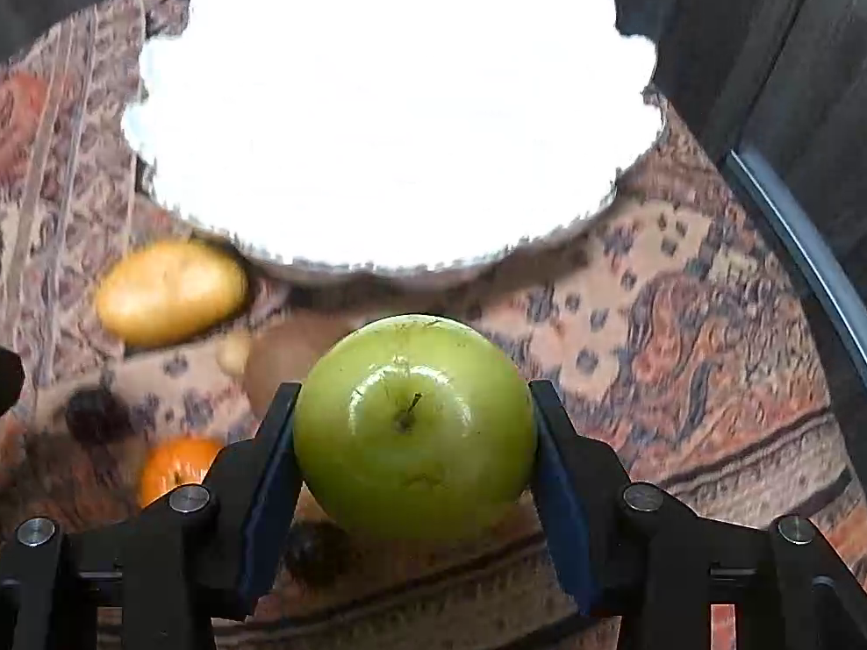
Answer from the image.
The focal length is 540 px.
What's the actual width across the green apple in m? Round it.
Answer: 0.04
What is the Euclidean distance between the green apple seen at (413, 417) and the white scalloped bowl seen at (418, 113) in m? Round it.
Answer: 0.26
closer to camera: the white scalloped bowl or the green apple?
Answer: green apple
